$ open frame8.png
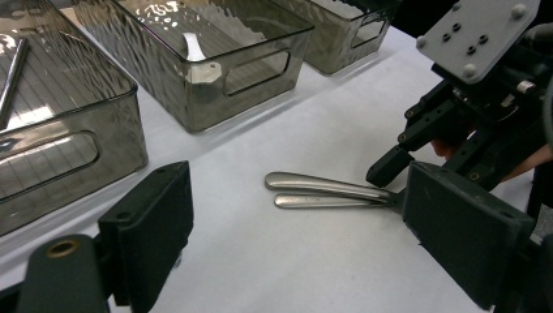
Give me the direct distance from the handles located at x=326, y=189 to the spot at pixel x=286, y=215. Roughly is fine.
4 cm
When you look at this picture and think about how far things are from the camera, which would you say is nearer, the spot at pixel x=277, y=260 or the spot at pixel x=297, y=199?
the spot at pixel x=277, y=260
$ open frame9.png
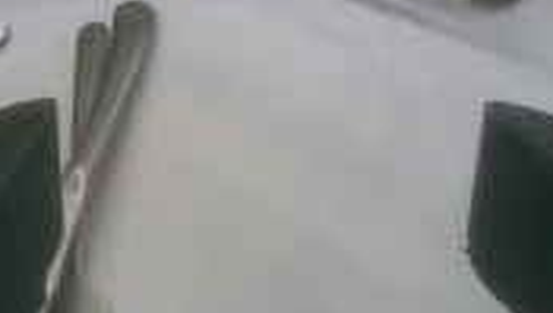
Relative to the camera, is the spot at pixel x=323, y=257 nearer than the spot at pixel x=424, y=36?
yes
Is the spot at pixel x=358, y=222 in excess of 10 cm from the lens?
yes
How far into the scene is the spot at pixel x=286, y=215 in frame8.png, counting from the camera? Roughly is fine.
23 cm
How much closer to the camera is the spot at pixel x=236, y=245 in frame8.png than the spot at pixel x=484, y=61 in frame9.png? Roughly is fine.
5 cm
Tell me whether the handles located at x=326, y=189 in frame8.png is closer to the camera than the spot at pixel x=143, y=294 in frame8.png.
no
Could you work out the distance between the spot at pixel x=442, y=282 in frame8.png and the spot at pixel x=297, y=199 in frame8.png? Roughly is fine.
13 cm
